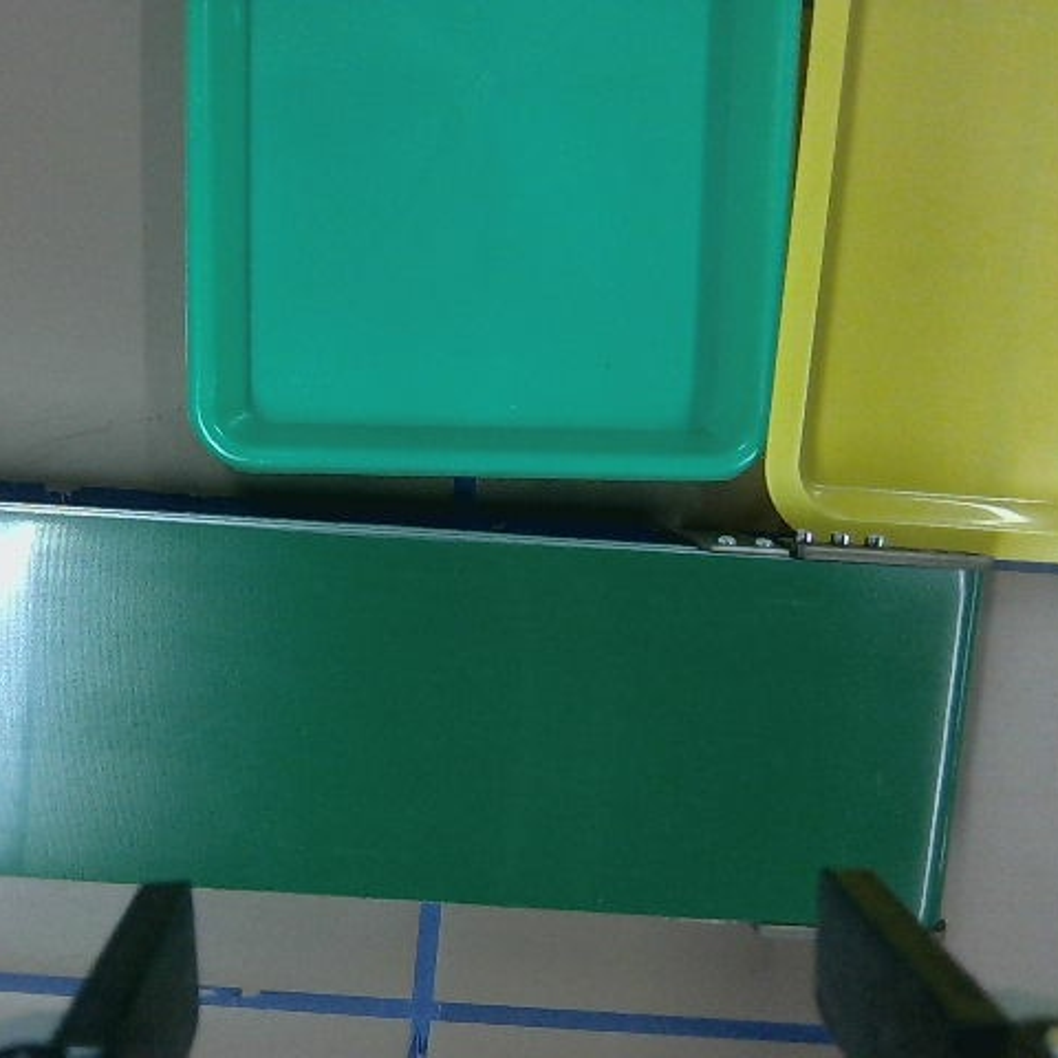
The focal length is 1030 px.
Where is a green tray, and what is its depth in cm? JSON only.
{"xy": [490, 221], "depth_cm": 45.1}
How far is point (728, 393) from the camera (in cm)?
45.2
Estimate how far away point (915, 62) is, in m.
0.443
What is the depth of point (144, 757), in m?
0.415
